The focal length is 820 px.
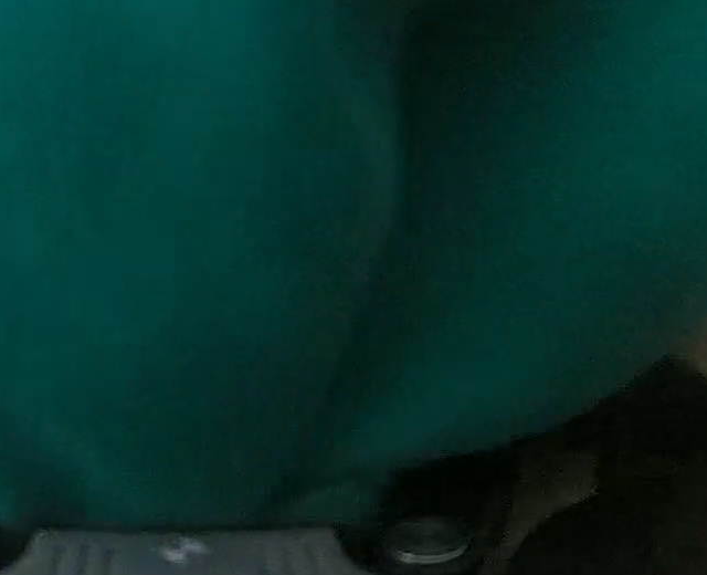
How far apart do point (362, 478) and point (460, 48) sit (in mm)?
37

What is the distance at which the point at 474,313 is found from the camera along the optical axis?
67 millimetres

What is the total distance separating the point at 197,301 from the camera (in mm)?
57

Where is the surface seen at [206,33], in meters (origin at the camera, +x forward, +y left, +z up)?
(0.051, 0.009, 0.016)

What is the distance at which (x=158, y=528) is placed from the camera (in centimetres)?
6.4

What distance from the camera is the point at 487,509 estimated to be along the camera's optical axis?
71mm

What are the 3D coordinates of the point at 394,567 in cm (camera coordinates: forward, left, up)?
(6.2, -0.4, -2.2)

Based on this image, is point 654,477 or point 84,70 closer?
point 84,70

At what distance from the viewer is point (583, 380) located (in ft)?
0.232

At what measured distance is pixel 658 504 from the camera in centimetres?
6.8

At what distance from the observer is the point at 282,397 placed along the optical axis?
6.4 centimetres

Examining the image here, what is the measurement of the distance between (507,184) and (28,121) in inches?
1.49

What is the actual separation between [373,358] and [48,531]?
30mm

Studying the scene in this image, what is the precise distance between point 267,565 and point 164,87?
0.118ft

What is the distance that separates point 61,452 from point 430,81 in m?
0.042

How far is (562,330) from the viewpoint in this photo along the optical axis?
0.067 m

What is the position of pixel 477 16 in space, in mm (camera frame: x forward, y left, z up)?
(65, -11, 22)

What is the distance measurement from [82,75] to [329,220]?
0.80 inches

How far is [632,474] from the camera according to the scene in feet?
0.236
